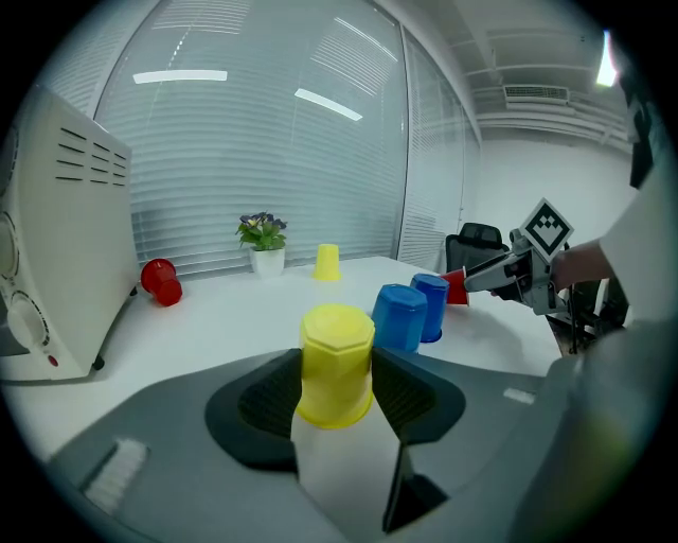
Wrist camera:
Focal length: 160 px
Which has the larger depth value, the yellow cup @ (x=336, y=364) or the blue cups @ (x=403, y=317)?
the blue cups
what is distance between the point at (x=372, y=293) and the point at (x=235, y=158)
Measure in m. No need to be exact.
approx. 0.45 m
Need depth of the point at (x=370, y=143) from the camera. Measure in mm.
approx. 506 mm
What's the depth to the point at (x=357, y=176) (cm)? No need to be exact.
approx. 52 cm
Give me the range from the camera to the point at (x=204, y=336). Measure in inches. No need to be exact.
approx. 6 in
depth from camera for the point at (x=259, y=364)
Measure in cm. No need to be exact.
approx. 7 cm
